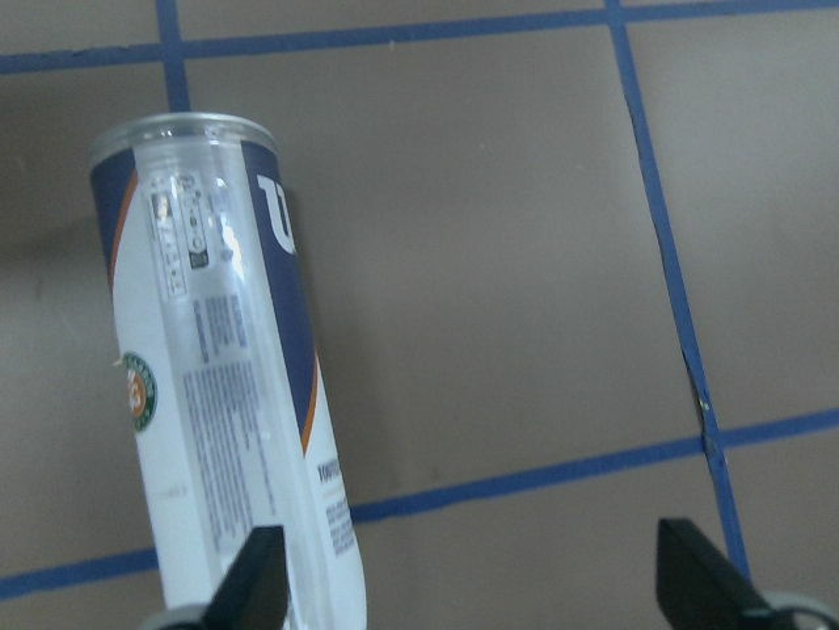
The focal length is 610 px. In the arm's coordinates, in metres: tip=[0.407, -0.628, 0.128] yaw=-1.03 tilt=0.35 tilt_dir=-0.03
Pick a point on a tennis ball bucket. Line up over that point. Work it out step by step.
Tennis ball bucket: pixel (224, 419)
Spot straight below the gripper: (396, 490)
Error right in the image ≈ -0.071 m
Error up in the image ≈ 0.032 m
Image right, in the arm's axes = (cos(yaw), sin(yaw)) = (cos(-1.03), sin(-1.03)) = (0.515, -0.857)
Image up, in the arm's axes = (-sin(yaw), cos(yaw)) = (0.857, 0.515)
Move = error right · image right + error up · image up = -0.071 · (0.515, -0.857) + 0.032 · (0.857, 0.515) = (-0.009, 0.077) m
New position = tip + move = (0.407, -0.628) + (-0.009, 0.077) = (0.398, -0.551) m
Distance to move = √((-0.009)² + 0.077²) = 0.078 m
Lined up before the move (within 0.02 m)? 0.078 ≥ 0.02, so no
